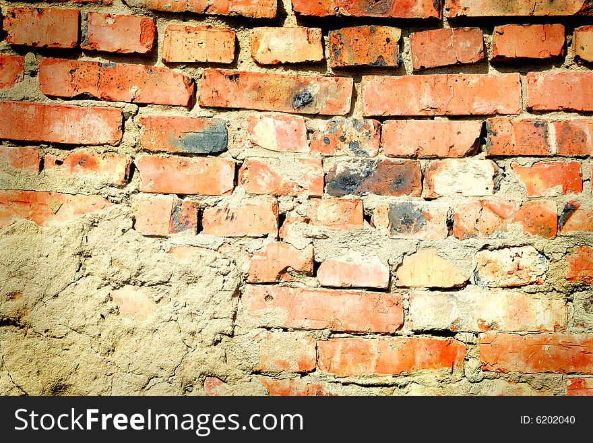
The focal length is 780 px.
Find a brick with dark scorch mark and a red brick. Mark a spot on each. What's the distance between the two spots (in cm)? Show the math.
Brick with dark scorch mark: at (374, 178), depth ~ 122.4 cm
Red brick: at (323, 309), depth ~ 121.2 cm
Gap across the image ~ 22.0 cm
Depth gap = 122.4 - 121.2 = 1.2 cm
Total distance = sqrt(gap across the image**2 + depth gap**2) = sqrt(22.0**2 + 1.2**2) = 22.0 cm
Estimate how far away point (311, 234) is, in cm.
121.8
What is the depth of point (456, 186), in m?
1.220
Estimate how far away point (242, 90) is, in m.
1.221
